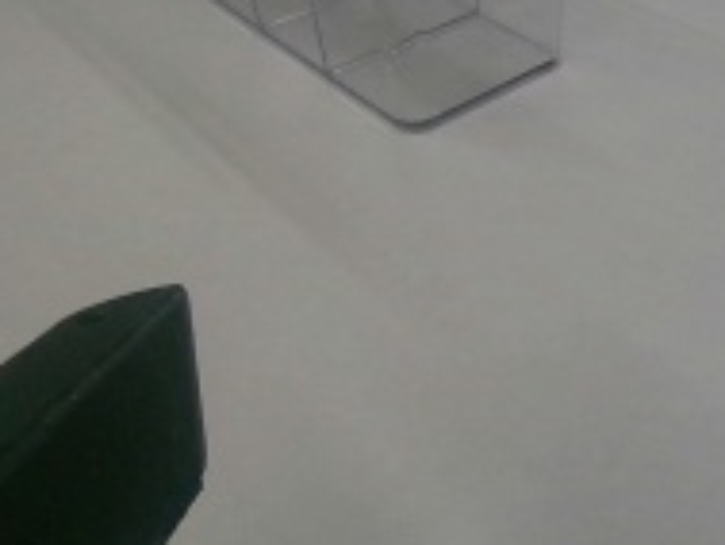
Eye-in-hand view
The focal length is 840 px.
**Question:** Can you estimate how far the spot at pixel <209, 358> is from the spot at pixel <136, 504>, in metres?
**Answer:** The segment joining the spot at pixel <136, 504> and the spot at pixel <209, 358> has a length of 0.107 m.

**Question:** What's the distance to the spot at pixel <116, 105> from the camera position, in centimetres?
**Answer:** From the lens, the spot at pixel <116, 105> is about 26.0 cm away.

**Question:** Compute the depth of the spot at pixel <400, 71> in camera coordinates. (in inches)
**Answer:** Measured from the camera, the spot at pixel <400, 71> is 9.5 in away.

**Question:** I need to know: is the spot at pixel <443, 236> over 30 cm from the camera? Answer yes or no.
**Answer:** No.

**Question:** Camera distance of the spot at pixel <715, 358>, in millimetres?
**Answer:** From where the picture was taken, the spot at pixel <715, 358> is about 158 mm away.

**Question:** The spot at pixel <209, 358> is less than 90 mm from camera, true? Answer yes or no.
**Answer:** No.

